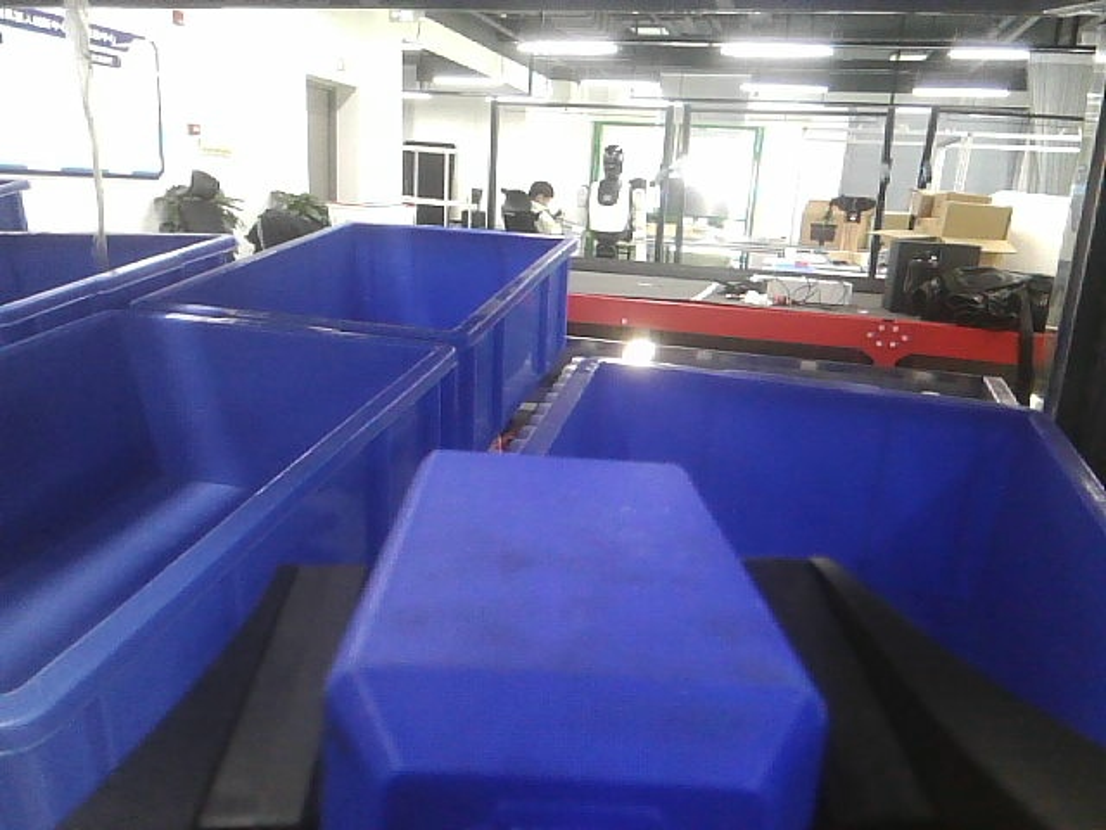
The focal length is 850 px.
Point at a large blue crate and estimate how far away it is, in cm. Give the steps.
Pixel: (565, 657)
Edges: (346, 641), (785, 641)
Span in pixels = 785 − 346 = 439 px
Physical span ≈ 3.9 cm
Distance = focal length × physical span / span in pixels = 850 × 3.9 / 439 = 7.6 cm
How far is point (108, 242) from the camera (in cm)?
100.6
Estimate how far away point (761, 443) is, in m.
0.69
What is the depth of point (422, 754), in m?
0.06
